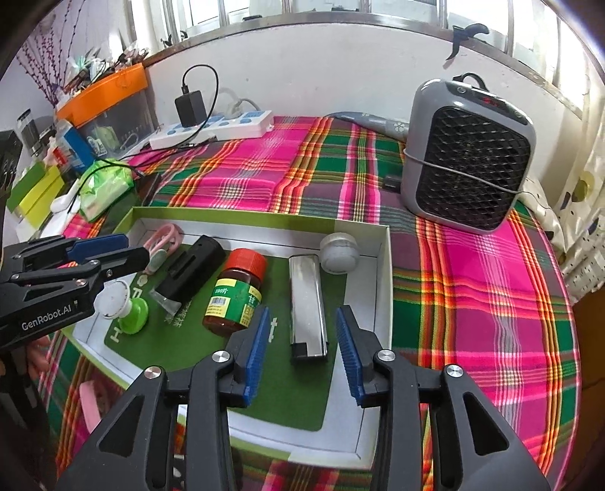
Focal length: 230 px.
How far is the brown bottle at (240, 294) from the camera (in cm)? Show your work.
Actual size ≈ 3.0 cm
Edge pixels: (214, 284), (260, 302)
Apparent size = √((260 - 214)² + (302 - 284)²) = 49 px
Depth = focal length × actual size / apparent size = 230 × 3.0 / 49 = 14.1 cm
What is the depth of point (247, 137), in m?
0.337
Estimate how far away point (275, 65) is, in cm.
33.5
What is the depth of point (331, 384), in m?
0.123
